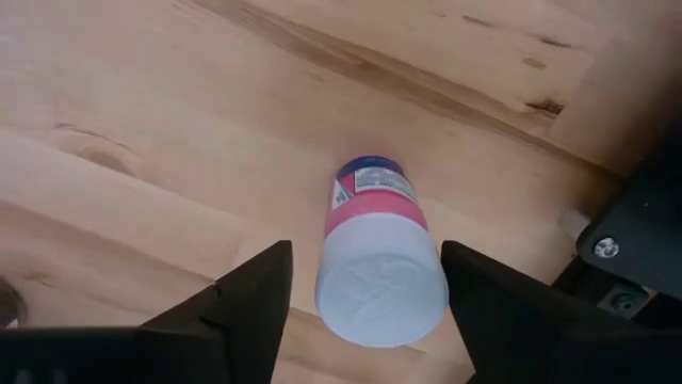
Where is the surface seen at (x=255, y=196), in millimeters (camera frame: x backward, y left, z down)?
(-170, 41, 1)

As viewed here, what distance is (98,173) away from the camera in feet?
0.555

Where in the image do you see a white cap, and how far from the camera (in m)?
(380, 280), 0.092 m

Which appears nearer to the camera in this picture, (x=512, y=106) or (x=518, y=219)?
(x=512, y=106)

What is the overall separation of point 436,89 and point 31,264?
239 millimetres

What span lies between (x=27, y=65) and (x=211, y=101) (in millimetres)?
81

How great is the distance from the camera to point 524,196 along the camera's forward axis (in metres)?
0.163

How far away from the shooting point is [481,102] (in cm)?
14.6

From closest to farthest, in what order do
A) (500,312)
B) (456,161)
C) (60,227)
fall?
1. (500,312)
2. (456,161)
3. (60,227)

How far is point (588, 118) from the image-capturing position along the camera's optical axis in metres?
0.147

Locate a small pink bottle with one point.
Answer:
(374, 252)

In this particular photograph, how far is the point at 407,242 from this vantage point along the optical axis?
0.303ft

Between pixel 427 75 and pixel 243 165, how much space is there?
0.302 feet

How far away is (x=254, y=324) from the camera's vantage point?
7.0 cm

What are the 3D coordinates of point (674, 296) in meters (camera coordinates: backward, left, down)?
(-0.151, -0.149, 0.045)

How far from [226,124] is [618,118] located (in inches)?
6.74

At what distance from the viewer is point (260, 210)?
0.568 ft

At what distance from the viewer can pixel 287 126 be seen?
0.507 feet

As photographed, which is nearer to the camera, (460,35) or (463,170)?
(460,35)
